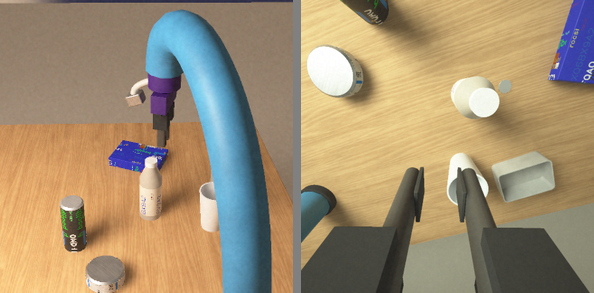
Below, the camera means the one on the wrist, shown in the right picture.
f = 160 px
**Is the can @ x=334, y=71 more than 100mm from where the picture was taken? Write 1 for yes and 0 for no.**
1

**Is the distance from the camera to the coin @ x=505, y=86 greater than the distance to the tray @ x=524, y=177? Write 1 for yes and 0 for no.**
0

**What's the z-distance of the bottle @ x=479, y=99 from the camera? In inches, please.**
Around 6.5in.

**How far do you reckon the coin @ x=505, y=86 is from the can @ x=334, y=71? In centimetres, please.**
About 31.5cm, straight-line.

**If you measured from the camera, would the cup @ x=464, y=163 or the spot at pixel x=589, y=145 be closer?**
That would be the cup @ x=464, y=163.

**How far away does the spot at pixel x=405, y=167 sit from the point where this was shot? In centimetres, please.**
It's about 38.0cm away.

